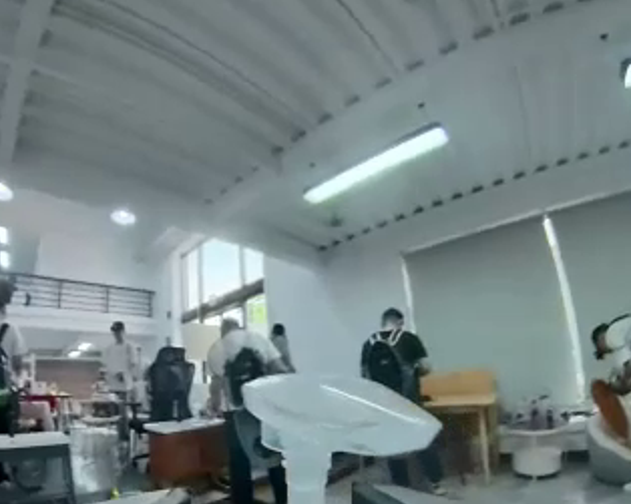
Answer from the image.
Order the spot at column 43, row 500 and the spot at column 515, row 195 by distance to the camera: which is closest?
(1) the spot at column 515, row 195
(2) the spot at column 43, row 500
2
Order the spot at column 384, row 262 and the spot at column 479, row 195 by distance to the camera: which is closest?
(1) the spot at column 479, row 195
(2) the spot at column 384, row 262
1
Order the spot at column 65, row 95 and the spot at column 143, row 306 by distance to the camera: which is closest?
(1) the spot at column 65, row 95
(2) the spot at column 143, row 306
1
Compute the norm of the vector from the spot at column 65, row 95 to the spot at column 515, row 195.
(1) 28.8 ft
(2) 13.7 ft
2
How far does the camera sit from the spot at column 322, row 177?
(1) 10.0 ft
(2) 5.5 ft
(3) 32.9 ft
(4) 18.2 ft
1
